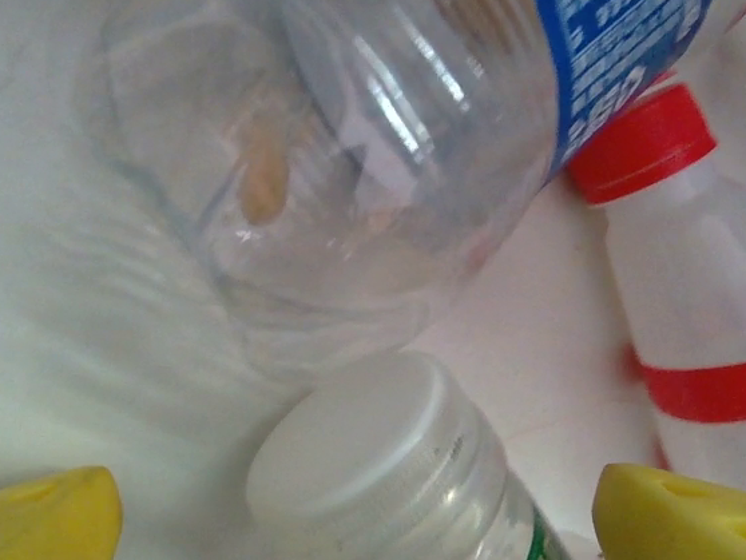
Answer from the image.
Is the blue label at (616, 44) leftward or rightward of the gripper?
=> right
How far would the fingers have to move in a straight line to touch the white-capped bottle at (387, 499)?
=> 1.9 cm
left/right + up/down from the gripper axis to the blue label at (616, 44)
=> 3.4 cm right and 7.2 cm up
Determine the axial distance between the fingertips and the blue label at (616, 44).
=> 0.8 cm
